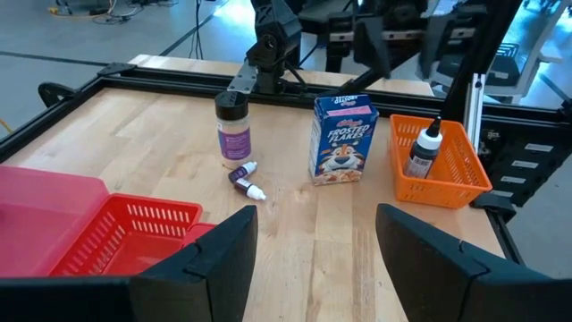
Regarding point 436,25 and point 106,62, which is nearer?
point 436,25

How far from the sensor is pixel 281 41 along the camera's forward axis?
19.95 inches

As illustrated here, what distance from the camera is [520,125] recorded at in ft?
1.75

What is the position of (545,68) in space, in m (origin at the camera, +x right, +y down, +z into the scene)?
(2.306, -0.853, 2.565)

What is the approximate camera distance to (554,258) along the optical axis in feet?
4.15

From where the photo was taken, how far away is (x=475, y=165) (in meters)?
0.40

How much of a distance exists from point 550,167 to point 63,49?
369.1 centimetres

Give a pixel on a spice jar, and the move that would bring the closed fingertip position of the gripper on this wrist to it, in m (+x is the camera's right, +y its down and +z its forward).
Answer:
(233,127), offset (-0.085, -0.069, 0.287)

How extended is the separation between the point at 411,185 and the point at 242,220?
341 millimetres

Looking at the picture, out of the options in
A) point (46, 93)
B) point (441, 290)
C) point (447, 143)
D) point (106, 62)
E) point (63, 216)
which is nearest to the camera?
point (441, 290)

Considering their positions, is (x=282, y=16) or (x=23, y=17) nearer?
(x=282, y=16)

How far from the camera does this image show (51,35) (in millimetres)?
3041

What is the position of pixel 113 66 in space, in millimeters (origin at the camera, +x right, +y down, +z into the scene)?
(-393, -218, 645)

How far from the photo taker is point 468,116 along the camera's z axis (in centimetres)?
49.1

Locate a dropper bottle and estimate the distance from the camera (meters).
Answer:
[422,152], 0.373 meters

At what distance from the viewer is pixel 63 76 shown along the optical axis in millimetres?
2382

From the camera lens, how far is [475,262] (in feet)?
0.21

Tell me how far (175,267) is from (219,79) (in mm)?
608

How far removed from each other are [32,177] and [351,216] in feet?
1.30

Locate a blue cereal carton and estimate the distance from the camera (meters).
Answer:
(341, 138), 0.374 meters
